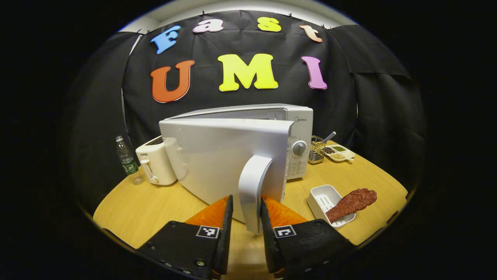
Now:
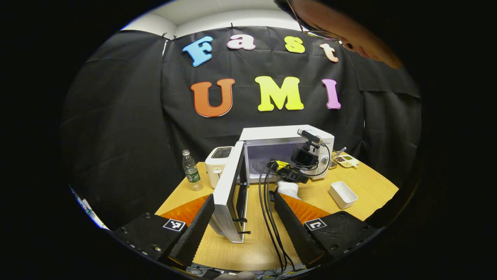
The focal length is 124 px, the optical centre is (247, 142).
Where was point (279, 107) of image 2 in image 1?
[246, 86]
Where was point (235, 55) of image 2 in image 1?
[199, 38]
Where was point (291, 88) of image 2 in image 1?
[262, 65]
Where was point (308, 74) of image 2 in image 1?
[284, 51]
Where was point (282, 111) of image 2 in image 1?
[249, 90]
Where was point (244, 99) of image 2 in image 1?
[203, 80]
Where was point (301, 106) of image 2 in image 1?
[275, 85]
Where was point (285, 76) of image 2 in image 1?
[255, 53]
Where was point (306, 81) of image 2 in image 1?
[281, 58]
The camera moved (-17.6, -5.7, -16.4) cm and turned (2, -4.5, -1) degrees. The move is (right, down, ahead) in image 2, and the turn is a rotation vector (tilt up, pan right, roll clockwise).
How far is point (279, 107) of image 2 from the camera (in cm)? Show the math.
Match in image 1: (246, 86)
Lens distortion: too large to triangulate
Depth by eye ≈ 81.9 cm
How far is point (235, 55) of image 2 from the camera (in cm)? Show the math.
Match in image 1: (199, 38)
Lens distortion: too large to triangulate
Depth by eye ≈ 69.3 cm
